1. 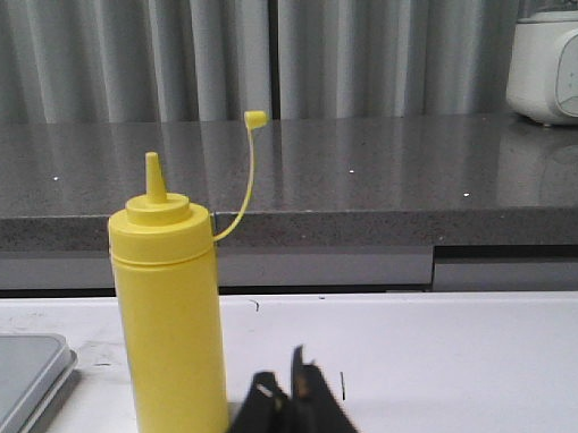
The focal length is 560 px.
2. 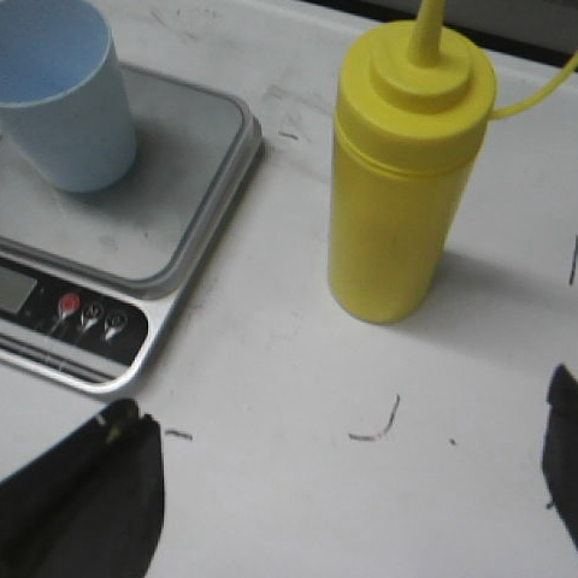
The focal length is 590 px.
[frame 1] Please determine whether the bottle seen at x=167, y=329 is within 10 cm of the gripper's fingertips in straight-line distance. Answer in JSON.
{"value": false}
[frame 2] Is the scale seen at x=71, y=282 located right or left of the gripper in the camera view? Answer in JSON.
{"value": "left"}
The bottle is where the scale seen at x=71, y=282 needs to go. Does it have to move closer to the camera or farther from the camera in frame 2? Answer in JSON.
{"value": "closer"}
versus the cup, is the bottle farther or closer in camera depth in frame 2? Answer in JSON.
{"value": "closer"}
